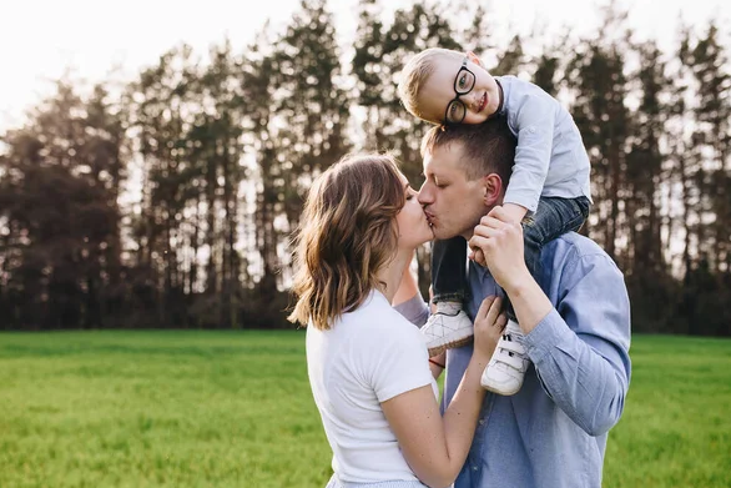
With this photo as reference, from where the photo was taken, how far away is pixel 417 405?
2.42 metres

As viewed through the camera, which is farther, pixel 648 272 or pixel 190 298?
pixel 190 298

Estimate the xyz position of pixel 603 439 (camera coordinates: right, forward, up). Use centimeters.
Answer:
(73, 250, -60)

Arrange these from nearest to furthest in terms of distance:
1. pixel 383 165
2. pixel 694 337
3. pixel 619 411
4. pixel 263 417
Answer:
pixel 619 411
pixel 383 165
pixel 263 417
pixel 694 337

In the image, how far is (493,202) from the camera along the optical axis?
2.85 meters

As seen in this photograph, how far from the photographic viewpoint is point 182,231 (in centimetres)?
4786

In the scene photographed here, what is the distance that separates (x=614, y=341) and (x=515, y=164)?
84 cm

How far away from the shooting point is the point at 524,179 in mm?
2764

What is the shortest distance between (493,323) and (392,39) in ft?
123

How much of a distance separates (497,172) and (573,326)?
77cm

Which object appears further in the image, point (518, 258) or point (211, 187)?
point (211, 187)

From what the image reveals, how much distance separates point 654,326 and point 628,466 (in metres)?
32.0

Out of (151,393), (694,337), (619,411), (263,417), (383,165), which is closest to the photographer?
(619,411)

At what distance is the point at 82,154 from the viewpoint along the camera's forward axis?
4919 centimetres

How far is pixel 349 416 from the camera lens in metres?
2.51

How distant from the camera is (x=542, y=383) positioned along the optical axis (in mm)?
2200

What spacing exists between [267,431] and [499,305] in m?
7.64

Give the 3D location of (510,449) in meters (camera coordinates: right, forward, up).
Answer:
(0.44, 2.47, -0.62)

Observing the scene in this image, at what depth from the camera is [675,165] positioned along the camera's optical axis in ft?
129

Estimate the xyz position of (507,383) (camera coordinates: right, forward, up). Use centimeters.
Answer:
(41, 237, -41)

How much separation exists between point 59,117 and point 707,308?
37975 mm

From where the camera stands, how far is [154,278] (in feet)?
155

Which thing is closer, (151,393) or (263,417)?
(263,417)
